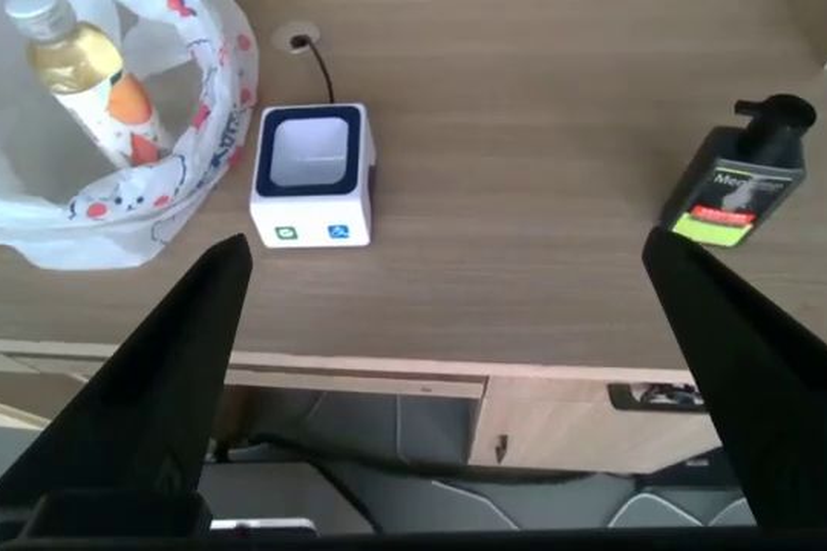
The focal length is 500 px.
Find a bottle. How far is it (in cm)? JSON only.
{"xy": [72, 54], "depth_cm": 37.2}
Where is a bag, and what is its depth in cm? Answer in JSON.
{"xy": [11, 158], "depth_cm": 45.1}
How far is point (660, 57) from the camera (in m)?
0.540
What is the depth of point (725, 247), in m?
0.418
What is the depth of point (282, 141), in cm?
42.6
